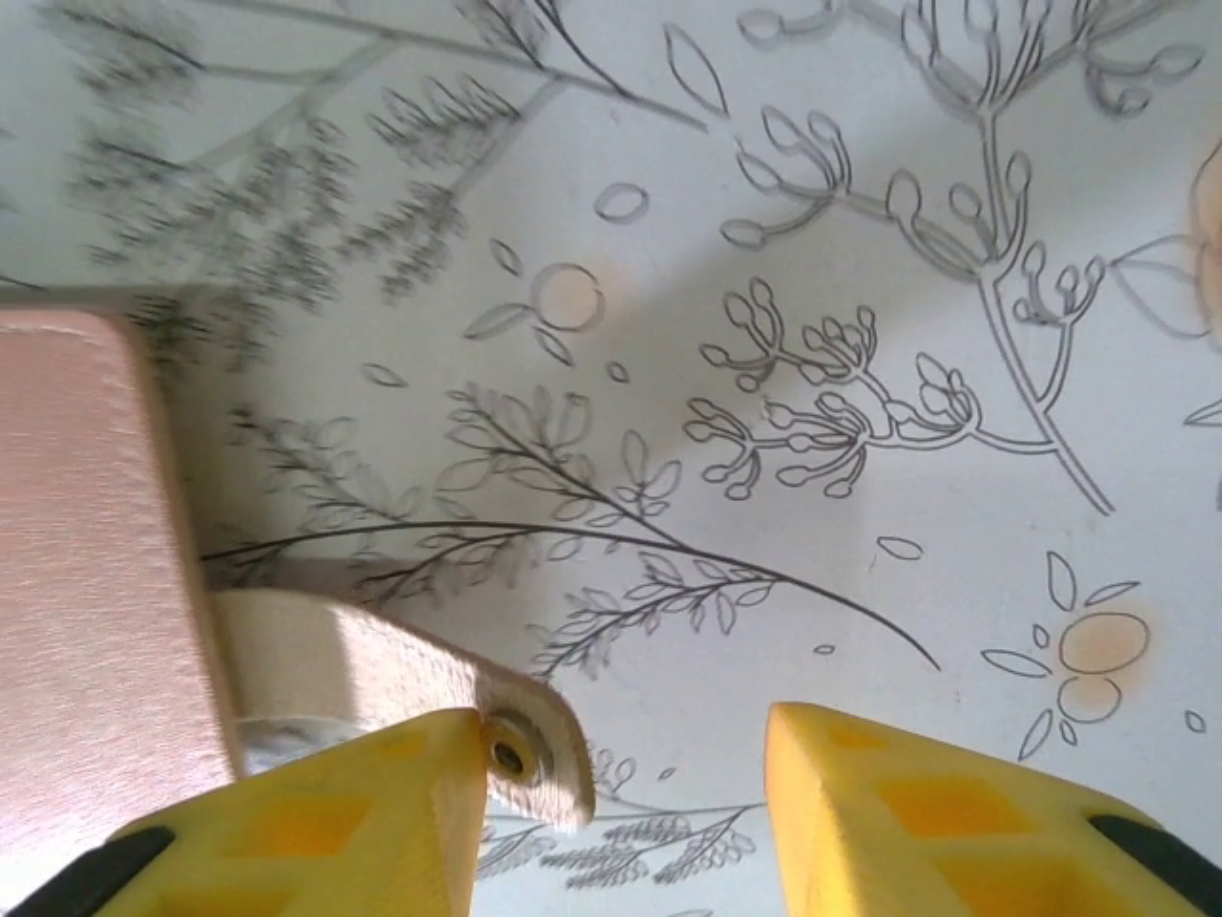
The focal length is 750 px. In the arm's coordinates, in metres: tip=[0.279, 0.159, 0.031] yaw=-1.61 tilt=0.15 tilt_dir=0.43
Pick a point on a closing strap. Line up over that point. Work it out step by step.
Closing strap: at (501, 738)
Where the gripper would land: (633, 643)
Offset right in the image ~ -0.017 m
Offset up in the image ~ -0.005 m
Image right, in the arm's axes = (cos(yaw), sin(yaw)) = (cos(-1.61), sin(-1.61)) = (-0.039, -0.999)
Image up, in the arm's axes = (-sin(yaw), cos(yaw)) = (0.999, -0.039)
Move = offset right * image right + offset up * image up = -0.017 * (-0.039, -0.999) + (-0.005) * (0.999, -0.039) = (-0.004, 0.017) m
Target = tip + move = (0.279, 0.159) + (-0.004, 0.017) = (0.275, 0.176) m
Distance to move = sqrt((-0.004)**2 + 0.017**2) = 0.017 m
Lined up before the move (within 0.02 m)? 0.017 < 0.02, so yes
